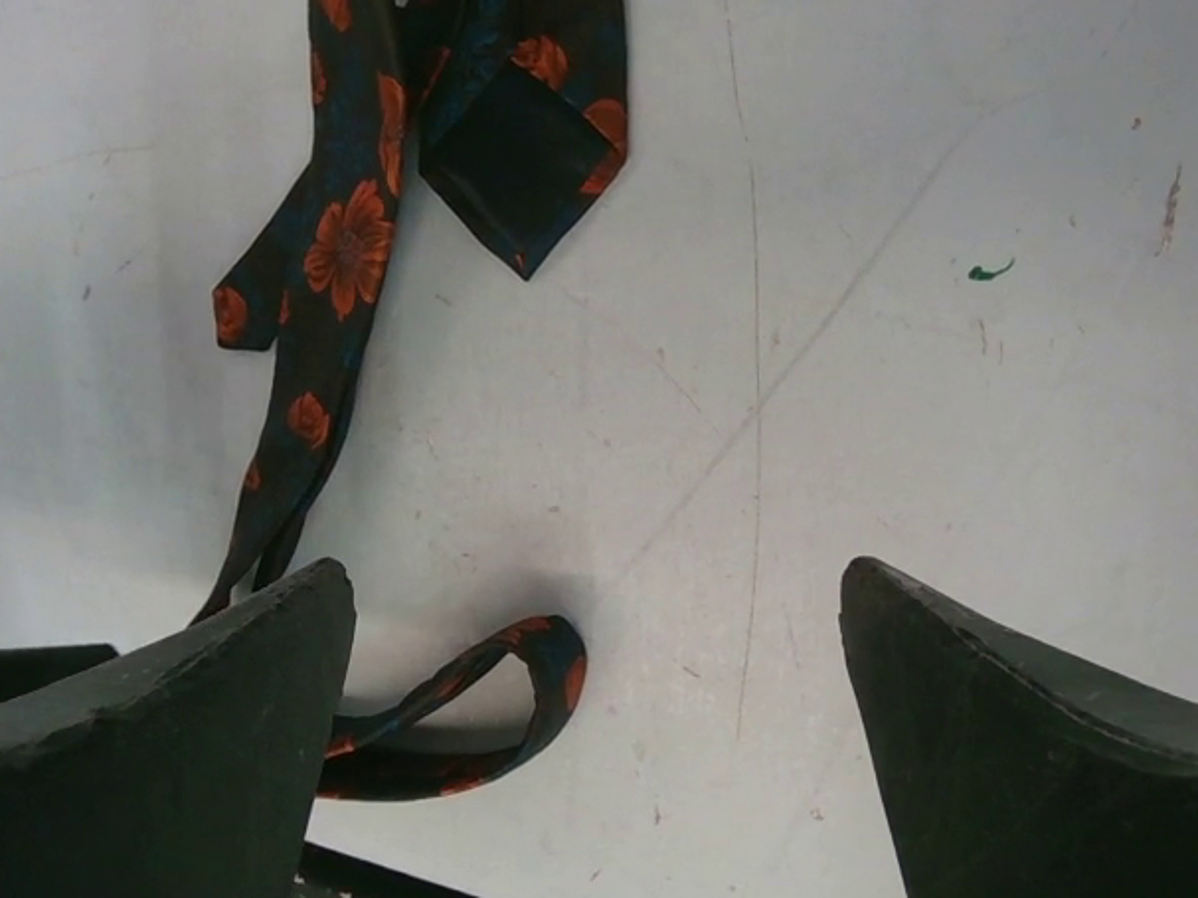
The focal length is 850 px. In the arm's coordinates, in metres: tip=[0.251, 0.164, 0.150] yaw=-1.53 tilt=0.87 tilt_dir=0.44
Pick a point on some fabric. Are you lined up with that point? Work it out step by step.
Fabric: pixel (493, 74)
Where the gripper would land if lowered vertically: (785, 486)
Gap right in the image ≈ -0.100 m
Gap up in the image ≈ 0.142 m
Image right, in the arm's axes = (cos(yaw), sin(yaw)) = (cos(-1.53), sin(-1.53)) = (0.041, -0.999)
Image up, in the arm's axes = (-sin(yaw), cos(yaw)) = (0.999, 0.041)
Move = gap right * image right + gap up * image up = -0.100 * (0.041, -0.999) + 0.142 * (0.999, 0.041) = (0.138, 0.106) m
Goal = tip + move = (0.251, 0.164) + (0.138, 0.106) = (0.389, 0.270) m
Length of the move = sqrt(0.138^2 + 0.106^2) = 0.174 m
Lined up (within 0.02 m)? 0.174 >= 0.02, so no
